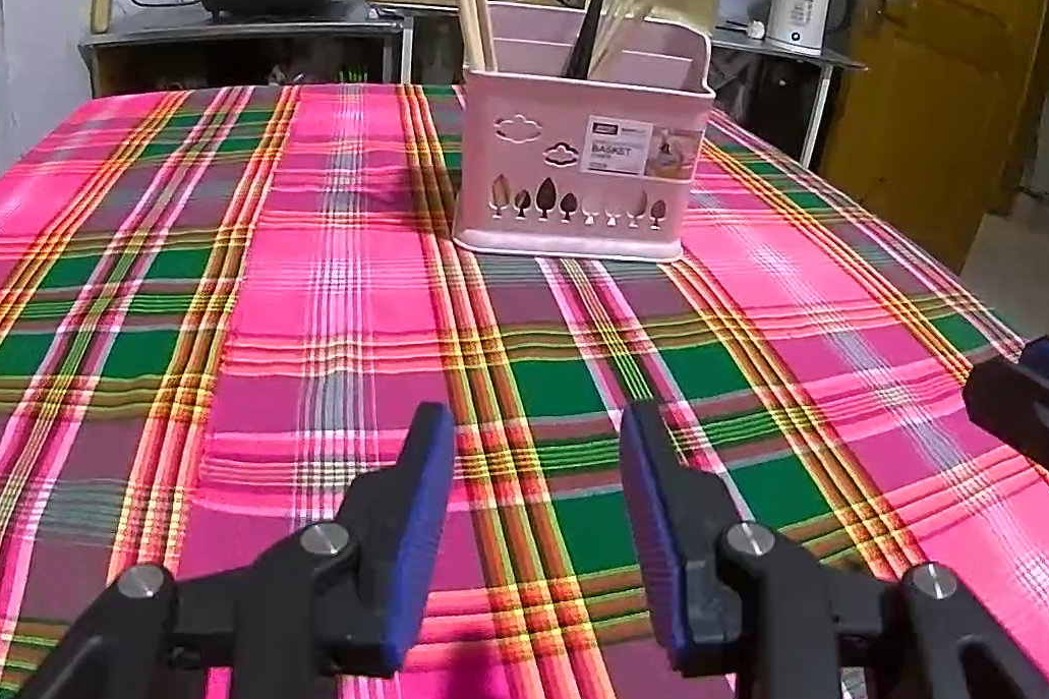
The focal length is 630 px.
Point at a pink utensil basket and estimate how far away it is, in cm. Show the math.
Location: (613, 149)
Edge pixels: (464, 125), (700, 143)
Span in the image = √((700 - 464)² + (143 - 125)²) = 237 px
Real span ≈ 13.7 cm
Distance = focal length × real span / span in the image = 630 × 13.7 / 237 = 36.4 cm
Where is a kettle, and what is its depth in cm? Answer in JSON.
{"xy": [799, 1], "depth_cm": 127.9}
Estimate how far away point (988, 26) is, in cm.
144.3
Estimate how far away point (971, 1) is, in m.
1.391
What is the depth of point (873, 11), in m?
1.362
